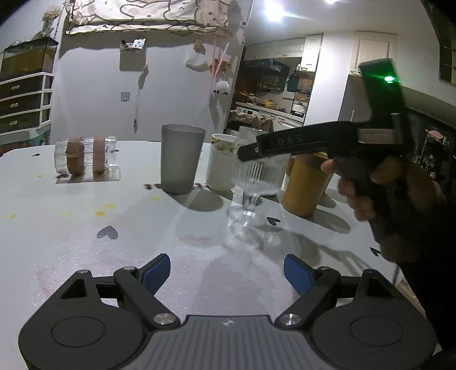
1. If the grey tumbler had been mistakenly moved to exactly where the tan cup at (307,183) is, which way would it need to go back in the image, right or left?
Left.
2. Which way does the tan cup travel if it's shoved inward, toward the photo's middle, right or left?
Left.
